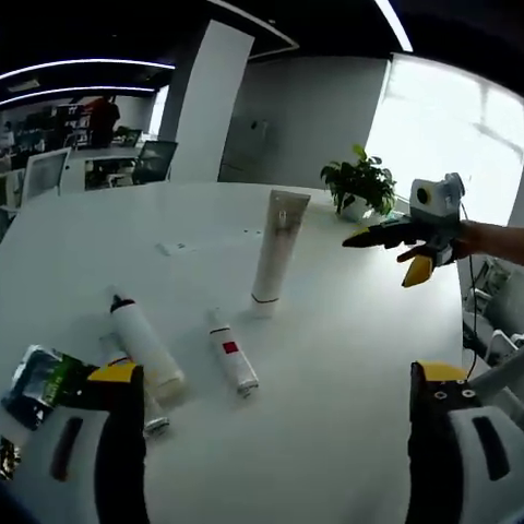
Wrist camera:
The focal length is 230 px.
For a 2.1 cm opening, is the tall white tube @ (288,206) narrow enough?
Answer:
Nope
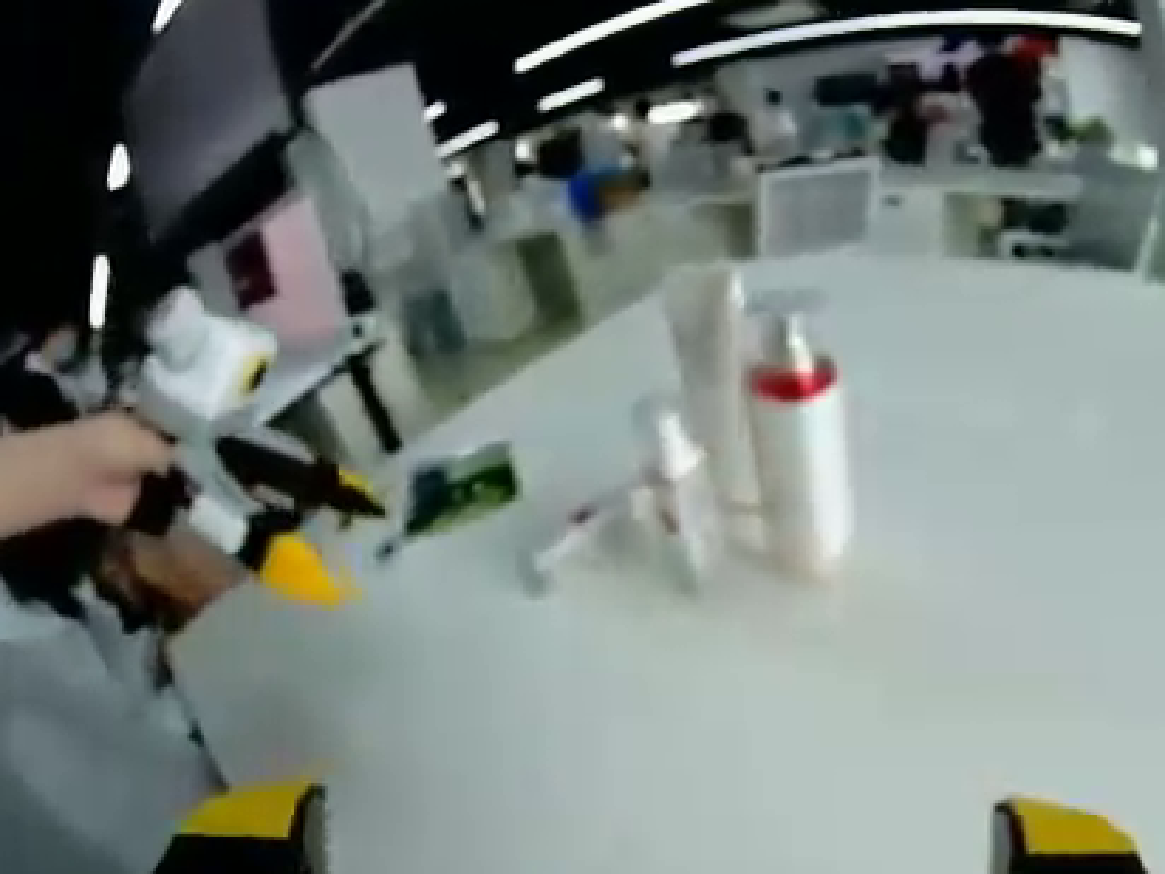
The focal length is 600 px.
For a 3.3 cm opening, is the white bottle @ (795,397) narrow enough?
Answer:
Nope
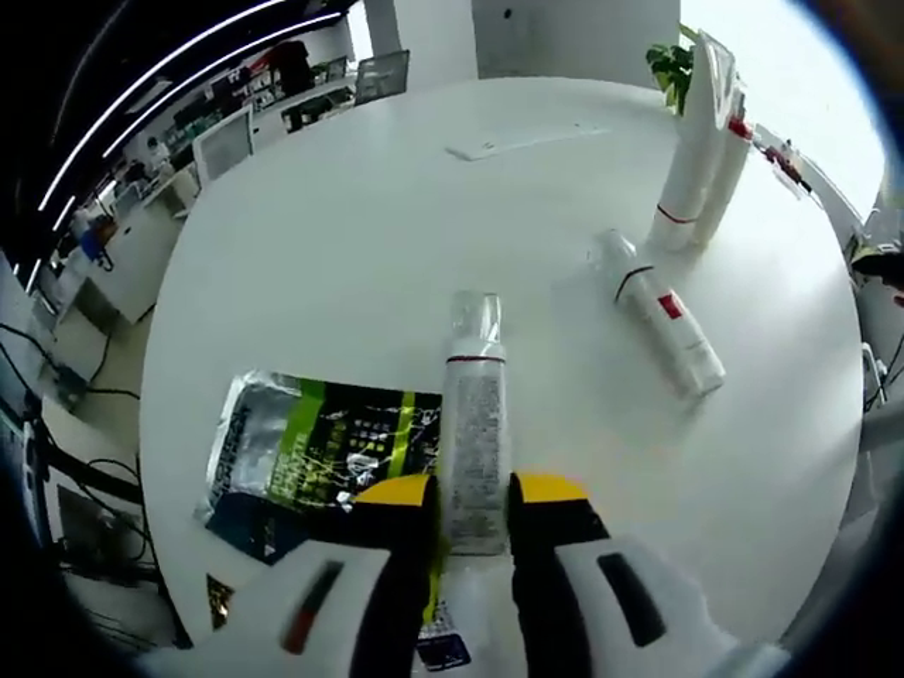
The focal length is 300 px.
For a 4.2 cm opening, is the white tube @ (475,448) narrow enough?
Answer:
Yep
